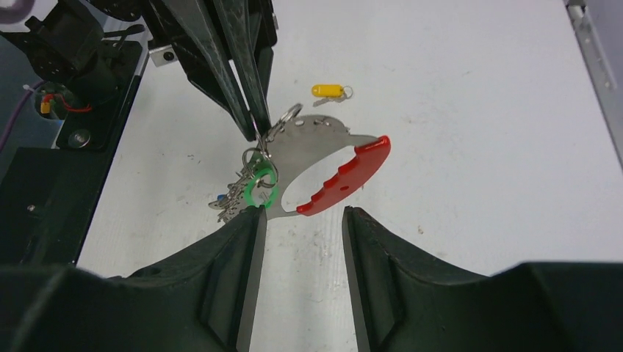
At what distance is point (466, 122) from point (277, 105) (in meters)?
0.278

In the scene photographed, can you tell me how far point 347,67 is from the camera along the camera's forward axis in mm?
502

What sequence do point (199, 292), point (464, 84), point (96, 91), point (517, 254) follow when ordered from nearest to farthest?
point (199, 292), point (517, 254), point (96, 91), point (464, 84)

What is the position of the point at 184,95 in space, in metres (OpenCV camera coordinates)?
(-0.190, -0.121, 0.483)

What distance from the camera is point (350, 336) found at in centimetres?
35.1

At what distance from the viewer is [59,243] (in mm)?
392

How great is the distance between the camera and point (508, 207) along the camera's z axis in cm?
41.0

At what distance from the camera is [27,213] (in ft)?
1.333

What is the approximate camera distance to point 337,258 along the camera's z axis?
386mm

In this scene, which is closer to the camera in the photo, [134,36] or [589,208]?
[589,208]

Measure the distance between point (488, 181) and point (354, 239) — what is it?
1.247 ft

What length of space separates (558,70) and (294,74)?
41.6 centimetres

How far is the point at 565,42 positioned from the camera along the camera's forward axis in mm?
518

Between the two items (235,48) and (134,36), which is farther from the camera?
(134,36)

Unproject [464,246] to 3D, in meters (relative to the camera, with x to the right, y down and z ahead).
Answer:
(0.192, 0.087, 0.391)

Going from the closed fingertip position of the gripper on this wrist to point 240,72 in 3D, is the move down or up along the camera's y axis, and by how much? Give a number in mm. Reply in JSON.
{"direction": "up", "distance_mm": 65}

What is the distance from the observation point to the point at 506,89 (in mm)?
484

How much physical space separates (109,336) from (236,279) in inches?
2.20

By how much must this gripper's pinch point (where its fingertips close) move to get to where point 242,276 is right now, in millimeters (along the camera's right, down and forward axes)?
(-18, 14, -48)

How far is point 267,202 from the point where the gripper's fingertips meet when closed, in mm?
33

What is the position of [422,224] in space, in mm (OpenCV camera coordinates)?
(143, 61, 402)

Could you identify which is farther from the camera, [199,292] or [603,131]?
[603,131]

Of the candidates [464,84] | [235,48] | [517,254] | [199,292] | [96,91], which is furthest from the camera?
[464,84]

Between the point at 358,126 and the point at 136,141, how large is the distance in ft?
1.045

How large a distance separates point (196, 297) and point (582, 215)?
1.672ft

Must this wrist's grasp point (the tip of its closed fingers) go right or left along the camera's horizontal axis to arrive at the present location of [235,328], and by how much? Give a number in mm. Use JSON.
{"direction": "left", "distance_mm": 18}

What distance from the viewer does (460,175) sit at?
1.403 ft
